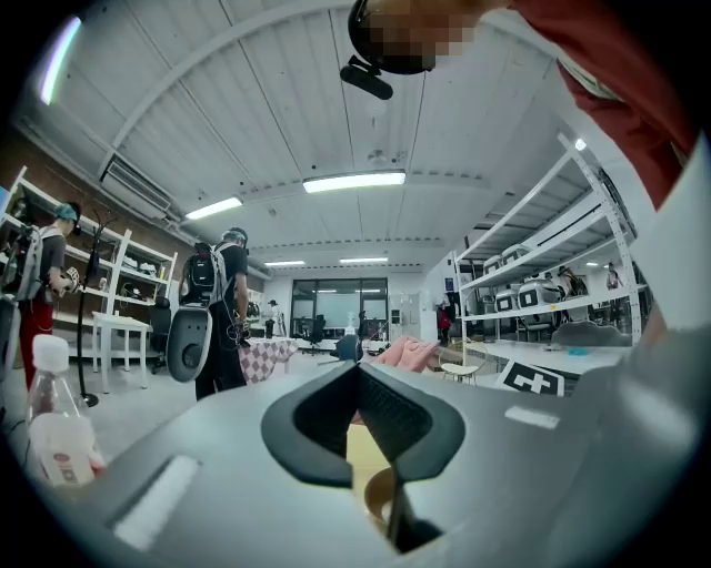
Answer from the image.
[INFO] depth at the point at [349, 271] (metres): 4.22
[INFO] the point at [274, 151] camera range (metres): 1.51
[INFO] camera-to-point at [381, 198] distance (metres): 2.54
[INFO] the point at [316, 204] camera distance (metres): 2.56
[INFO] farther target (the point at [256, 137], the point at [201, 226]): point at [201, 226]
